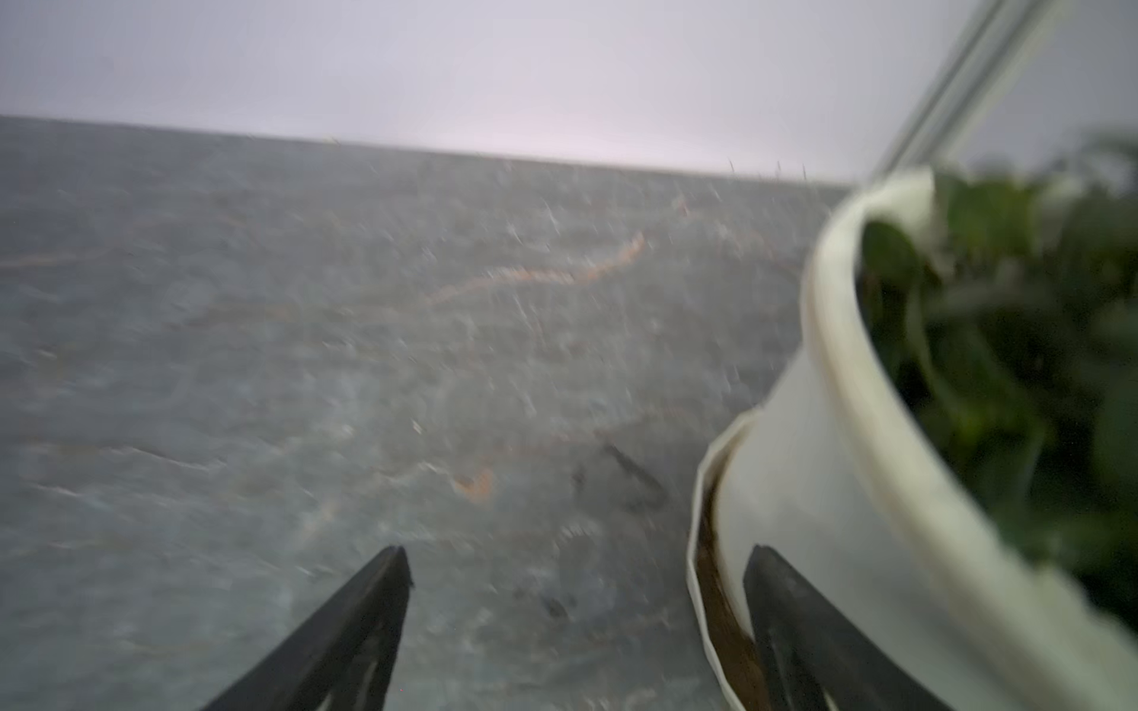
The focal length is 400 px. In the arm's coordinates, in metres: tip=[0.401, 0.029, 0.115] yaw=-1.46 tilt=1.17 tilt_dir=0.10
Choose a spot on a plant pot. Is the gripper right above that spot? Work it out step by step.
Plant pot: pixel (1045, 655)
Going straight down, the gripper lands at: (566, 628)
Error right in the picture ≈ 0.063 m
Error up in the picture ≈ -0.018 m
Picture right, in the arm's axes = (cos(yaw), sin(yaw)) = (cos(-1.46), sin(-1.46)) = (0.111, -0.994)
Picture up, in the arm's axes = (-sin(yaw), cos(yaw)) = (0.994, 0.111)
Move = error right * picture right + error up * picture up = 0.063 * (0.111, -0.994) + (-0.018) * (0.994, 0.111) = (-0.011, -0.065) m
Goal = tip + move = (0.401, 0.029) + (-0.011, -0.065) = (0.390, -0.036) m
Distance to move = sqrt((-0.011)^2 + (-0.065)^2) = 0.066 m
Lined up (within 0.02 m)? 0.066 >= 0.02, so no
